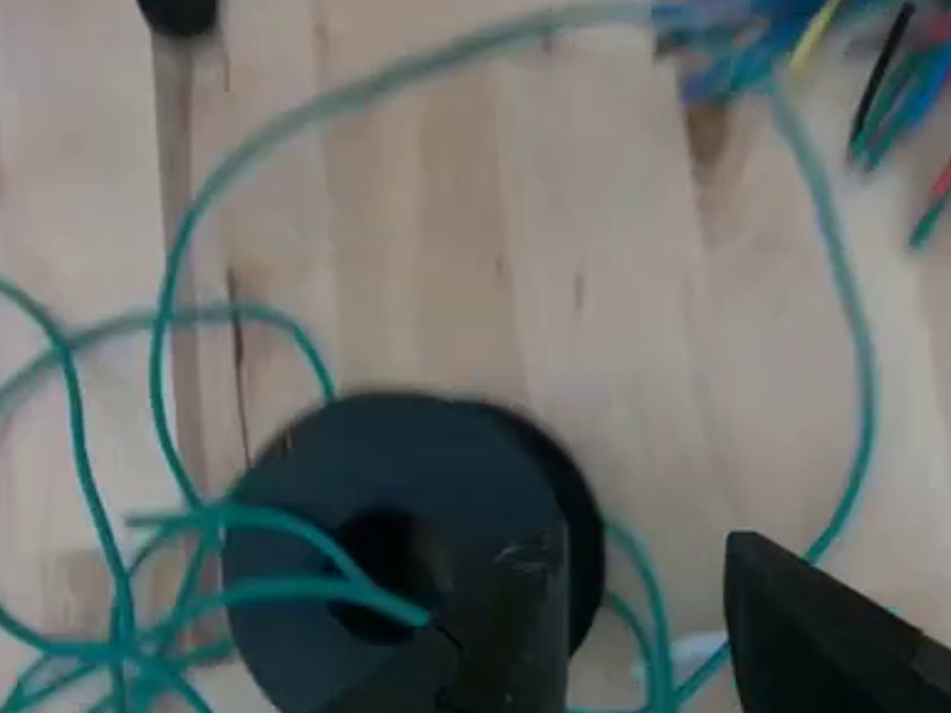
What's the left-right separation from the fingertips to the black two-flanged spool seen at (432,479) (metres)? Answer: For the black two-flanged spool seen at (432,479): 0.036 m left.
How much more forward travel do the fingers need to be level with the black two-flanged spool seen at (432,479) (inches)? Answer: 1.3 in more.
